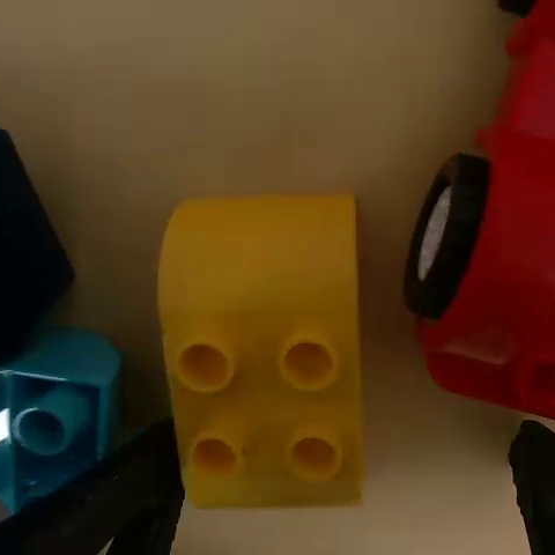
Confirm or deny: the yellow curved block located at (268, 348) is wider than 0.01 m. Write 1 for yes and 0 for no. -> 1
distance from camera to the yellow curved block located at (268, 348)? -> Roughly 7.1 cm.
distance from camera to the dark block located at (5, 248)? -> Roughly 7.2 cm.
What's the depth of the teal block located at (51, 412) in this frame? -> Roughly 7.7 cm.
